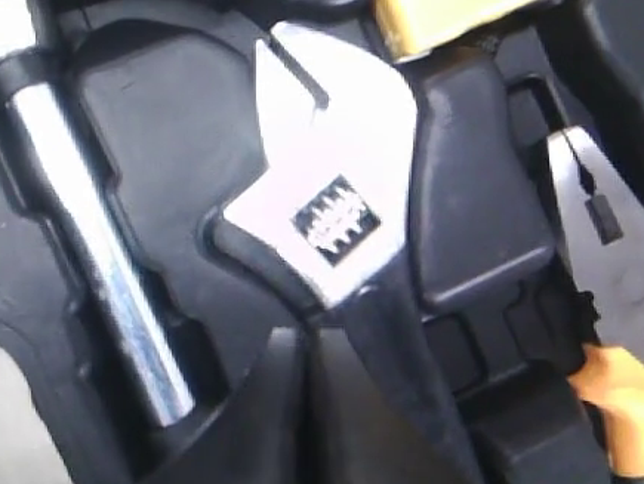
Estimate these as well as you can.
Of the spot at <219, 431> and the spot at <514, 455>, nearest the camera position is the spot at <219, 431>.
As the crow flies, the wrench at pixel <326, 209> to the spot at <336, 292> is 2.0cm.
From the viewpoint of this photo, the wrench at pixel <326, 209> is 17.2cm away.
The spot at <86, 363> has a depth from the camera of 16.4cm.
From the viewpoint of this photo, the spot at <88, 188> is 16.5cm away.
